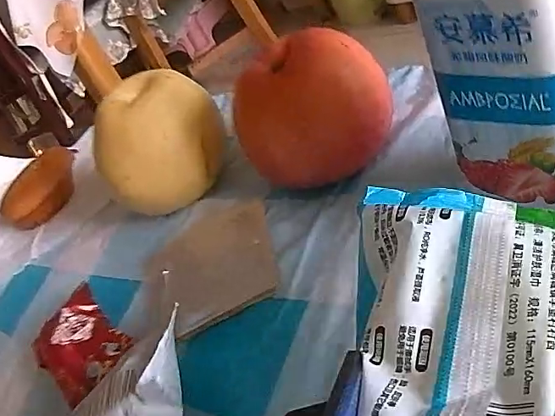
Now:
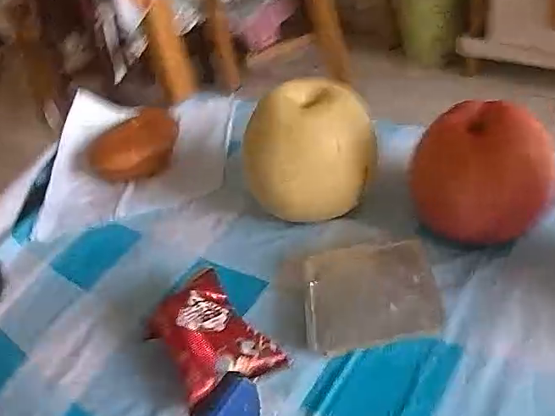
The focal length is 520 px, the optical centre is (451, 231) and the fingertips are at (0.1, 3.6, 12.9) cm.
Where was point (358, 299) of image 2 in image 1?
[200, 276]
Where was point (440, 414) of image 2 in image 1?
[283, 378]
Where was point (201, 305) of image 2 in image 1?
[70, 320]
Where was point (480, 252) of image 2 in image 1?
[326, 193]
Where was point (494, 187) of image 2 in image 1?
[311, 123]
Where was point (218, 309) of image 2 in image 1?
[85, 320]
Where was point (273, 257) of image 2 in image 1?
[146, 256]
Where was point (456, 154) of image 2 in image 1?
[266, 98]
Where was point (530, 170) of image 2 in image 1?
[344, 93]
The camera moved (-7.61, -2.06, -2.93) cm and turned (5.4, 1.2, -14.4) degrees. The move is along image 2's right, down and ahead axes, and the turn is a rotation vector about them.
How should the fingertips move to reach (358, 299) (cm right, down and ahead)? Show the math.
Same point in image 1: (200, 276)
Lens distortion: too large to triangulate
Depth ≈ 25.3 cm
Right of the camera = (x - centre x) * depth / focal length = (358 - 451) * 25.3 / 520 = -4.5 cm
Down from the camera = (y - centre y) * depth / focal length = (299 - 231) * 25.3 / 520 = 3.3 cm
From the fingertips = (right, down, depth) - fingertips = (-4.5, 3.3, 25.3) - (0.1, 3.6, 12.9) = (-4.6, -0.3, 12.4) cm
Between the fingers? no
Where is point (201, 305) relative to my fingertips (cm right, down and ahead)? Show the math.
Same point in image 1: (70, 320)
Lens distortion: too large to triangulate
Depth ≈ 21.9 cm
Right of the camera ≈ -11.6 cm
Down from the camera ≈ 3.4 cm
From the fingertips = (right, down, depth) - fingertips = (-11.6, 3.4, 21.9) - (0.1, 3.6, 12.9) = (-11.7, -0.2, 9.0) cm
Between the fingers? no
